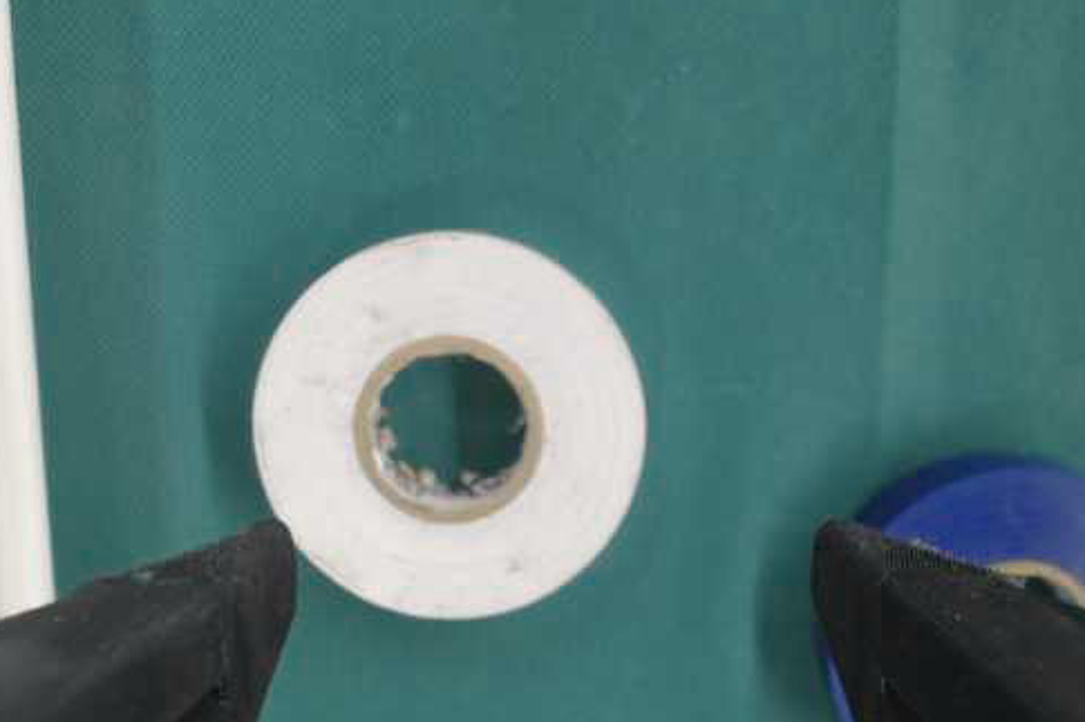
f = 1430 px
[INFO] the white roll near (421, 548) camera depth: 283mm
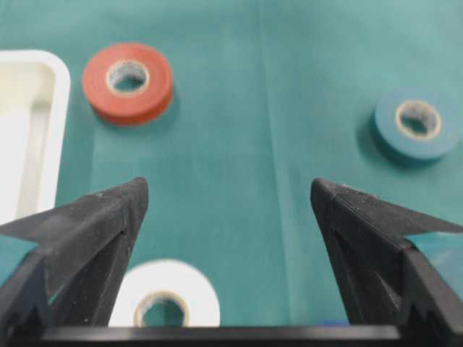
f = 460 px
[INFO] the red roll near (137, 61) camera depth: 401mm
